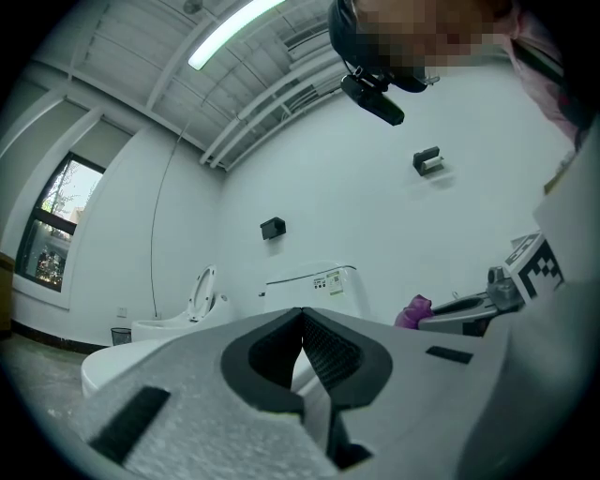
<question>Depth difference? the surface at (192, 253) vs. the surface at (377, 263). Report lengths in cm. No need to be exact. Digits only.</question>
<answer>74</answer>
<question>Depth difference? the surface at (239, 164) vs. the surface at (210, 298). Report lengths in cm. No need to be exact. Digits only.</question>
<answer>128</answer>
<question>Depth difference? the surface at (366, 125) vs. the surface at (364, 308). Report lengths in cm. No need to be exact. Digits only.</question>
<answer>55</answer>
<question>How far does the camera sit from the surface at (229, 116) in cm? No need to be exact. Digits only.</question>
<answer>158</answer>
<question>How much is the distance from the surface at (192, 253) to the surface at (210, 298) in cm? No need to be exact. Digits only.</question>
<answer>99</answer>
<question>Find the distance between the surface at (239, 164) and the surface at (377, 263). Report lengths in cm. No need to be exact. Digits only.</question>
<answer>235</answer>
